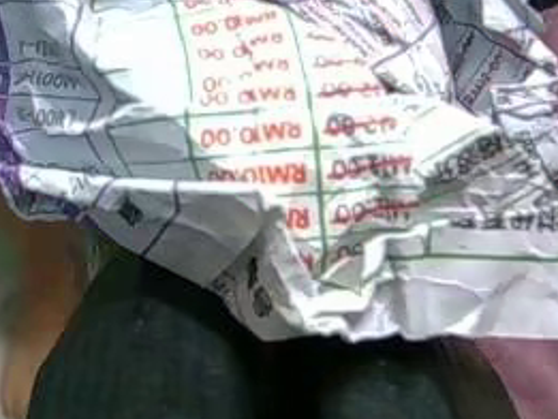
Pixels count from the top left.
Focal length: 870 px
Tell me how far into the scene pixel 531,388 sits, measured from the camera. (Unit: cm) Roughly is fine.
48 centimeters.
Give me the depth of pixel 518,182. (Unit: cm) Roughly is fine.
7 centimeters.
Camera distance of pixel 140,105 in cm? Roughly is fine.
7 centimeters.
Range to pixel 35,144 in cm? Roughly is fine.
7 centimeters.
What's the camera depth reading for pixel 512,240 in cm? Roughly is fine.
7 centimeters.
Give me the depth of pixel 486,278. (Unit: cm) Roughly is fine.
7 centimeters.
